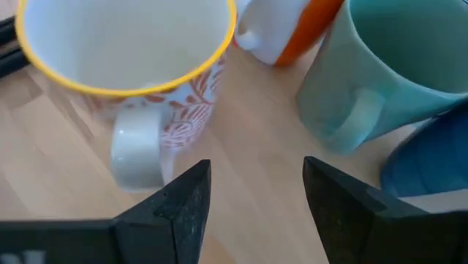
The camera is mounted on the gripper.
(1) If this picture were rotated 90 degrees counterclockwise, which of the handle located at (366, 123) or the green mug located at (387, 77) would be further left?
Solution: the green mug
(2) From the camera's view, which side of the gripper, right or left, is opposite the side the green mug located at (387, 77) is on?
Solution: left
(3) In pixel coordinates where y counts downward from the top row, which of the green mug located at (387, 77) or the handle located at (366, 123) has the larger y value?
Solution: the handle
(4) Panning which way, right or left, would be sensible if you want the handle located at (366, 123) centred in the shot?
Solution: right
